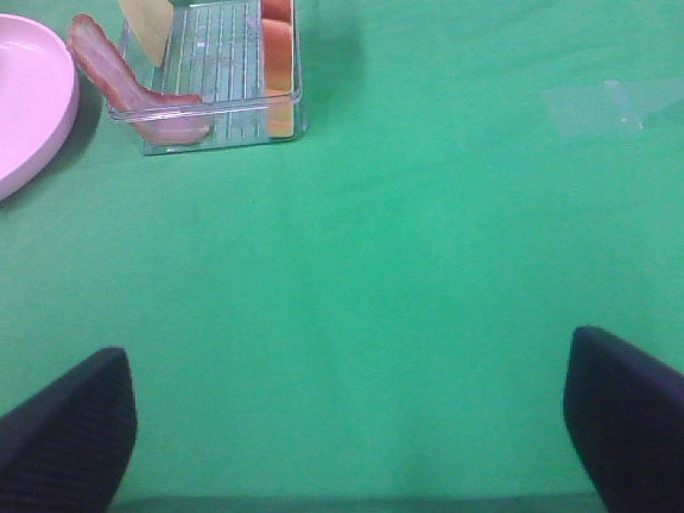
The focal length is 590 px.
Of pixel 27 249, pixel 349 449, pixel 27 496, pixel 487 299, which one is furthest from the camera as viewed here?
pixel 27 249

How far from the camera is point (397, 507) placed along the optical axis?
301mm

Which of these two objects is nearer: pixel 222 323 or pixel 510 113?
pixel 222 323

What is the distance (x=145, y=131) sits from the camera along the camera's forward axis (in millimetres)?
410

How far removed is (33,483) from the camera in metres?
0.086

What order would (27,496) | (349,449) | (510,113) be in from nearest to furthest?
(27,496) < (349,449) < (510,113)

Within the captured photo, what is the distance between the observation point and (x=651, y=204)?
378 millimetres

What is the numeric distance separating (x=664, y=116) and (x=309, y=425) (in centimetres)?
31.8

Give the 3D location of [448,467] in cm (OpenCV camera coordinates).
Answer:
(5.4, 10.6, 30.9)

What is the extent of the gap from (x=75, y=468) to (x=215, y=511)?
0.754ft

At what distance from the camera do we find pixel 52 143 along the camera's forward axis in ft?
1.371

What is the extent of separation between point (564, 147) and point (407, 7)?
188mm

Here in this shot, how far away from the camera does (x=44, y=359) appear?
354 millimetres

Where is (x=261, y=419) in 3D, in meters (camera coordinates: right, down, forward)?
(-0.043, 0.088, 0.327)

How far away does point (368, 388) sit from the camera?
33.2 cm

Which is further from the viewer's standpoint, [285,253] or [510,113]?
[510,113]

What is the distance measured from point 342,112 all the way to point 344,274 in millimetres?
138

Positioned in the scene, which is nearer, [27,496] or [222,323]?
[27,496]

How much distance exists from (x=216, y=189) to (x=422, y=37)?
0.210m

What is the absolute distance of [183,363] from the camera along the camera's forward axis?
0.346 meters

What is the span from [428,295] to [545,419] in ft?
0.300

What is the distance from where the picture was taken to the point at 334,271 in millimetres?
370

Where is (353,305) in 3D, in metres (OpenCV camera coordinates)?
(0.007, 0.029, 0.357)
